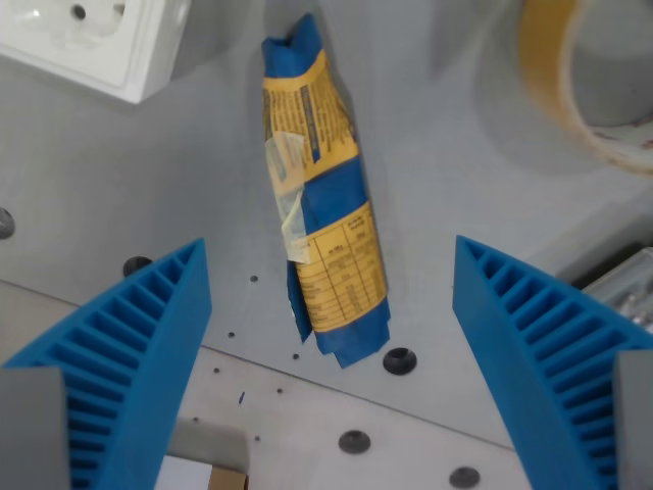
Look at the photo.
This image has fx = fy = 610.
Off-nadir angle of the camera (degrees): 25
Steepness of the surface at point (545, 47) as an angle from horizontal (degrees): 89
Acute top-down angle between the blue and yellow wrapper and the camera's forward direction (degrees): 12
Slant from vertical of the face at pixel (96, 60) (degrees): 76
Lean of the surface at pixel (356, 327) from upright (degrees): 68
